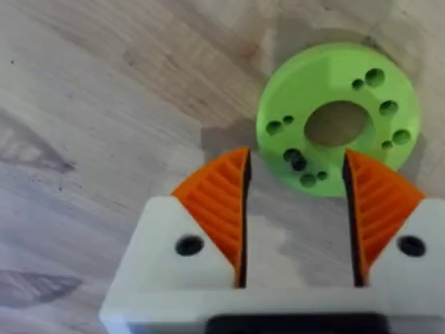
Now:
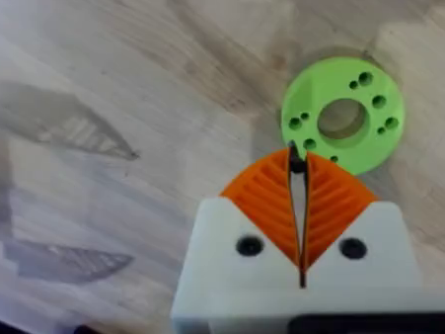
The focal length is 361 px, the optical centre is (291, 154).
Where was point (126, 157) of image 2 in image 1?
[58, 169]
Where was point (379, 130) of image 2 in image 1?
[384, 144]
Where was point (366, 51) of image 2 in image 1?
[369, 38]
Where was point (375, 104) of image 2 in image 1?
[383, 110]
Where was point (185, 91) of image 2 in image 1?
[126, 87]
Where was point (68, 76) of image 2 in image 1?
out of view
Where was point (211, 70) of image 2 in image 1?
[159, 60]
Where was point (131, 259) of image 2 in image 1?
[79, 282]
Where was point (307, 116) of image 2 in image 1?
[291, 119]
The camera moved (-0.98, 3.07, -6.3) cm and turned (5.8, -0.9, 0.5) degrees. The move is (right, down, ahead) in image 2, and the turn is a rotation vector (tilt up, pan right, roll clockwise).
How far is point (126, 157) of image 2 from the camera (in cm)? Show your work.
Same point in image 1: (58, 169)
Lens distortion: small
Corrected for the turn = (58, 169) rotated by (-5.8, 0.9, -0.5) degrees = (64, 208)
Shift in x = 64 - 126 = -62 px
Pixels from centre = 64 - 291 = -227 px
Depth = (focal length · move right - pixels from centre · move ahead) / shift = (361 · (-0.98) - (-227) · (-6.3)) / (-62) = (-353.78 - 1430.1) / (-62) = -1783.88 / (-62) = 28.8 cm
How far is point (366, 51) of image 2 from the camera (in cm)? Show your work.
Same point in image 1: (369, 38)
Lens distortion: small
Corrected for the turn = (369, 38) rotated by (-5.8, 0.9, -0.5) degrees = (372, 76)
Shift in y = 76 - 51 = 25 px
Pixels from centre = 76 - 154 = -78 px
Depth = (focal length · move down - pixels from centre · move ahead) / shift = (361 · 3.07 - (-78) · (-6.3)) / 25 = (1108.27 - 491.4) / 25 = 616.87 / 25 = 24.7 cm
